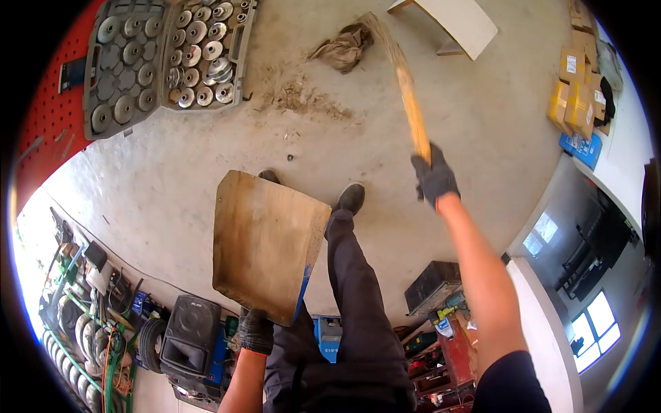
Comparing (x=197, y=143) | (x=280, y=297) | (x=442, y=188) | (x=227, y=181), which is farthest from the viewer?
(x=197, y=143)

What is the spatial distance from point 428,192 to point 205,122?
78.8 centimetres

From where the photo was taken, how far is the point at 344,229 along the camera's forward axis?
0.800m

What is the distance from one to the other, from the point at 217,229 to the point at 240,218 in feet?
0.196

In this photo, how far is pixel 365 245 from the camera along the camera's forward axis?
1.059 meters

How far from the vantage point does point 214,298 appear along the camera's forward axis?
1.348 meters

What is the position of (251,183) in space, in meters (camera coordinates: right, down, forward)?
(-0.181, -0.059, 0.422)

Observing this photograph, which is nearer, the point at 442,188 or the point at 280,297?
the point at 442,188

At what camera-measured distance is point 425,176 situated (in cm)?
37.3

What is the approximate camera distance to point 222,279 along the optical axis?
466mm

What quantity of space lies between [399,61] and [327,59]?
0.291m

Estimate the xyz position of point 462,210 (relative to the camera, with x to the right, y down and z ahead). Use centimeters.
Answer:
(22.5, -0.2, 33.3)

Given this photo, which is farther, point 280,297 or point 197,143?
point 197,143

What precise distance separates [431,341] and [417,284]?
927 mm

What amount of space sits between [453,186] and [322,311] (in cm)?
144.0

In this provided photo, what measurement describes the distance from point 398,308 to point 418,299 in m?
0.469

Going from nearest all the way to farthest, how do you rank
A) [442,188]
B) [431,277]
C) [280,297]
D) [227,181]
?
[442,188]
[227,181]
[280,297]
[431,277]

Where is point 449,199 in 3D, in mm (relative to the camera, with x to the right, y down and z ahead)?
(204, -21, 343)

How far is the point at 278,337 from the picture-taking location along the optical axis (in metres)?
0.473

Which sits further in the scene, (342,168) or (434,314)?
(434,314)

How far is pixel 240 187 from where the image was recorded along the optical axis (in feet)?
1.406

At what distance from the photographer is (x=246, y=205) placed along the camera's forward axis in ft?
1.425

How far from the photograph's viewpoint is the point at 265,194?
16.58 inches
